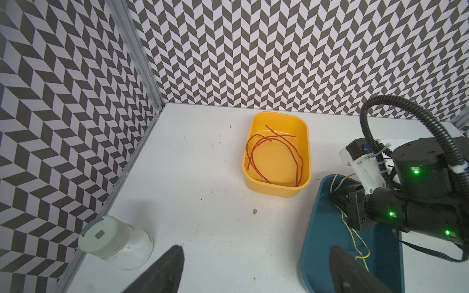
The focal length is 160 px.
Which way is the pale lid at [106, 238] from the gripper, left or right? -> left
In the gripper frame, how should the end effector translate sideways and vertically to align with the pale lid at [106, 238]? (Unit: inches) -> left 8.7 inches / down 4.9 inches
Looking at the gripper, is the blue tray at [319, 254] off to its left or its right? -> right
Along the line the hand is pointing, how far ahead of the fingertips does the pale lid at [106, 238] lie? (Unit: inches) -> 4.5 inches
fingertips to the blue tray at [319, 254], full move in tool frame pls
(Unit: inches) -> right 5.9 inches / down 9.6 inches / forward 6.7 inches
